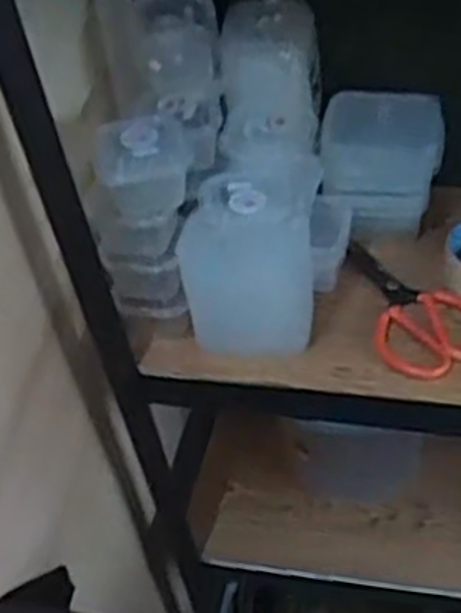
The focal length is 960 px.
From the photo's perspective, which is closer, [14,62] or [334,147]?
[14,62]

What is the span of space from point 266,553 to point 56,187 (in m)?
0.580

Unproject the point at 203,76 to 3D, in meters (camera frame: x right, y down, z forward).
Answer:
(-0.024, -0.211, 0.933)

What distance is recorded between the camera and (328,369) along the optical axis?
35.53 inches

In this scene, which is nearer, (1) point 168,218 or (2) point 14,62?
(2) point 14,62

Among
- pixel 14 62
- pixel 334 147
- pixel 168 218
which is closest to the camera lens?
pixel 14 62

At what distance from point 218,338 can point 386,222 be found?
8.60 inches

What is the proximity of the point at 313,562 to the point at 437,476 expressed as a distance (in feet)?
0.625

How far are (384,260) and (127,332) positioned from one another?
10.30 inches

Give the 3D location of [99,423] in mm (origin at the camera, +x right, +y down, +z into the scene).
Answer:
(-148, 133, 1089)

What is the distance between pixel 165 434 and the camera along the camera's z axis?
1.063m

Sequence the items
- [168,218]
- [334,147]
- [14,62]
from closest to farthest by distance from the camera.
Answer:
[14,62]
[168,218]
[334,147]

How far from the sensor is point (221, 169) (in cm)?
85.4

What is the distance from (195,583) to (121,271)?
0.595 meters

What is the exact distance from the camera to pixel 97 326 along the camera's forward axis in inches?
35.87

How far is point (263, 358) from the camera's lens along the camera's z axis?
2.983 feet

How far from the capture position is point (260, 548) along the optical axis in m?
1.174

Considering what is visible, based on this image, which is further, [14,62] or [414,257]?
[414,257]

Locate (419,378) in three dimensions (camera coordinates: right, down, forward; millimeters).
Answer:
(173, 66, 871)

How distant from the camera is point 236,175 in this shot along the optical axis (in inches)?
33.27

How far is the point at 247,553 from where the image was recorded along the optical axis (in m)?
1.179

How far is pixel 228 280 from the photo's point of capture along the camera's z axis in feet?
2.760

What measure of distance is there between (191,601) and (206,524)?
0.158 m
